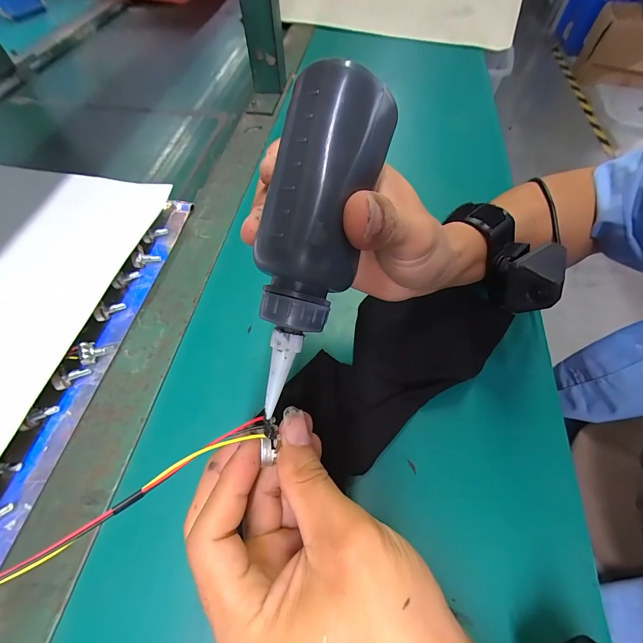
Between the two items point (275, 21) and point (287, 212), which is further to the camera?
point (275, 21)

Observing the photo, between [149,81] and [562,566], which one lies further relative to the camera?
[149,81]

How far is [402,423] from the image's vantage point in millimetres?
233

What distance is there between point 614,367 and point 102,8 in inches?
41.95

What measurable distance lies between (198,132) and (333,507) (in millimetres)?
508

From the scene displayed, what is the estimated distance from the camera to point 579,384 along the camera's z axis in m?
0.30

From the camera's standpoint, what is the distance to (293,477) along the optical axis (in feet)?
0.44

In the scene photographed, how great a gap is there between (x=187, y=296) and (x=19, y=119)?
0.49 m

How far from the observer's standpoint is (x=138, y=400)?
0.25 m

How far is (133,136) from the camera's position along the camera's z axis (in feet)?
1.56

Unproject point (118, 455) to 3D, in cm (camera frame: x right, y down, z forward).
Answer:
(-14.4, 9.5, 22.7)

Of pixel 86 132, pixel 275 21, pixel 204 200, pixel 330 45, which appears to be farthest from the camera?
pixel 330 45

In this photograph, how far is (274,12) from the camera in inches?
16.08

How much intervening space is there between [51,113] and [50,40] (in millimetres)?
217

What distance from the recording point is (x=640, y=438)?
284 millimetres

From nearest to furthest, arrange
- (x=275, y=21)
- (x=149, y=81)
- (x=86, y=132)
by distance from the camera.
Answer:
(x=275, y=21) < (x=86, y=132) < (x=149, y=81)

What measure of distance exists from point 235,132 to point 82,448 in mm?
414

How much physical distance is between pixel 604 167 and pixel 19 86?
2.755 feet

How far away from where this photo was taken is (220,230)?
339mm

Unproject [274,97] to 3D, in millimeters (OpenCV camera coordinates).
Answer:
(-69, -331, 472)

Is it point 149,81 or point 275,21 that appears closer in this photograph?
point 275,21

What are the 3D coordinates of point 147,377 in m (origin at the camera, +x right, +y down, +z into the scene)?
(-0.139, 0.045, 0.255)

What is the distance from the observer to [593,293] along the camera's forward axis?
473mm
